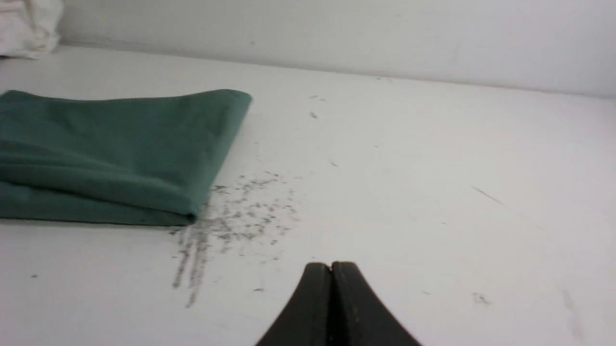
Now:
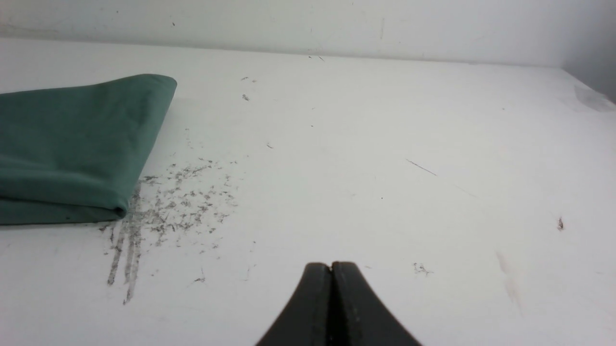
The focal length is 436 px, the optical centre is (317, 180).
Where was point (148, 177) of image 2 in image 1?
[218, 186]
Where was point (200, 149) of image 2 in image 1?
[268, 163]
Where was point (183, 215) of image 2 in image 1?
[247, 225]
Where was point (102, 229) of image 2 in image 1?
[172, 233]
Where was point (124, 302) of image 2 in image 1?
[187, 306]
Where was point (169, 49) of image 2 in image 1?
[245, 66]
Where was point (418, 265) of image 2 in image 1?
[478, 295]
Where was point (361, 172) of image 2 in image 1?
[425, 197]
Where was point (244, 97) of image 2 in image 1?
[312, 115]
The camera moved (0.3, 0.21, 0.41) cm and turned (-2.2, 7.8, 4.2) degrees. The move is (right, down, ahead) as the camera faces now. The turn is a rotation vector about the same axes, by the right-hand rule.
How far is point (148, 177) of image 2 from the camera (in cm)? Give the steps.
Match in image 1: (218, 186)
Lens distortion: small
Without the rotation = (218, 186) rotated by (2.2, -7.8, -4.2) degrees = (153, 179)
Shift in x = 153 - 148 = 5 px, too small to triangulate
Estimated depth ≈ 41.4 cm
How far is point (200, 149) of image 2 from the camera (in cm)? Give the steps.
Match in image 1: (268, 163)
Lens distortion: small
Without the rotation = (268, 163) rotated by (2.2, -7.8, -4.2) degrees = (205, 152)
Shift in x = 205 - 200 = 5 px, too small to triangulate
Estimated depth ≈ 46.3 cm
